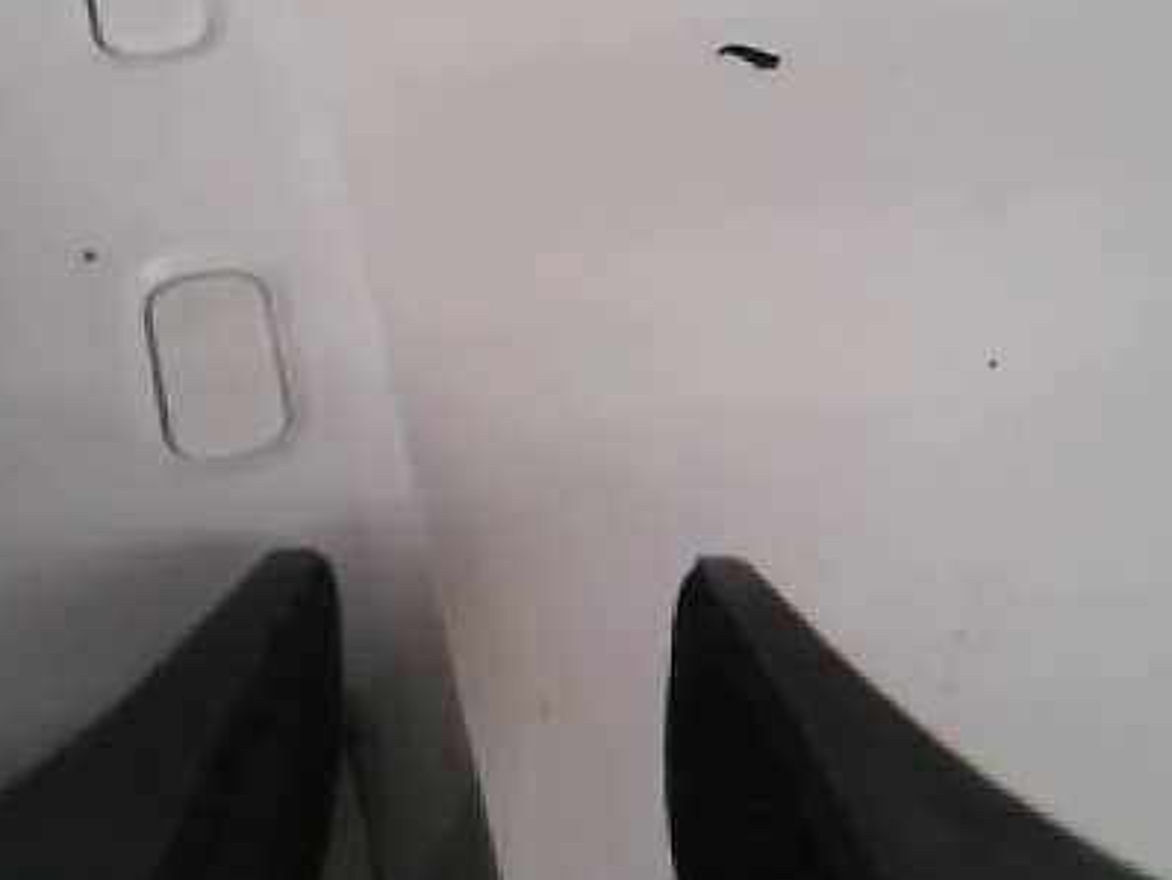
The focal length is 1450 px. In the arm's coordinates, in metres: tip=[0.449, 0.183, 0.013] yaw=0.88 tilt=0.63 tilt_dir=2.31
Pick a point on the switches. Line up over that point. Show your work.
Switches: pixel (216, 366)
Where the gripper would land: (490, 738)
Offset right in the picture ≈ -0.026 m
Offset up in the picture ≈ 0.033 m
Picture right, in the arm's axes = (cos(yaw), sin(yaw)) = (cos(0.88), sin(0.88)) = (0.637, 0.771)
Picture up, in the arm's axes = (-sin(yaw), cos(yaw)) = (-0.771, 0.637)
Move = offset right × picture right + offset up × picture up = -0.026 × (0.637, 0.771) + 0.033 × (-0.771, 0.637) = (-0.042, 0.001) m
New position = tip + move = (0.449, 0.183) + (-0.042, 0.001) = (0.407, 0.184) m
Distance to move = √((-0.042)² + 0.001²) = 0.042 m
Lined up already (within 0.02 m)? 0.042 ≥ 0.02, so no
